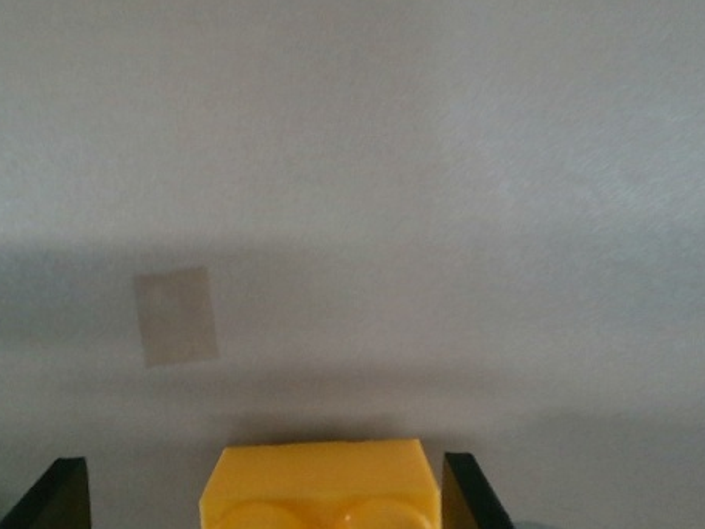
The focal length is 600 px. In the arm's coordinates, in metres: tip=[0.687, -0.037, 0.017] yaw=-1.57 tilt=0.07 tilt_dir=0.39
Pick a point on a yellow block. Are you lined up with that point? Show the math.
Yellow block: at (323, 528)
Spot straight below the gripper: (276, 433)
Offset right in the image ≈ 0.015 m
Offset up in the image ≈ -0.013 m
Image right, in the arm's axes = (cos(yaw), sin(yaw)) = (cos(-1.57), sin(-1.57)) = (0.001, -1.000)
Image up, in the arm's axes = (-sin(yaw), cos(yaw)) = (1.000, 0.001)
Move = offset right × image right + offset up × image up = 0.015 × (0.001, -1.000) + (-0.013) × (1.000, 0.001) = (-0.013, -0.015) m
Goal = tip + move = (0.687, -0.037) + (-0.013, -0.015) = (0.674, -0.052) m
Length of the move = √((-0.013)² + (-0.015)²) = 0.01985 m
Lined up (within 0.02 m)? 0.01985 < 0.02, so yes
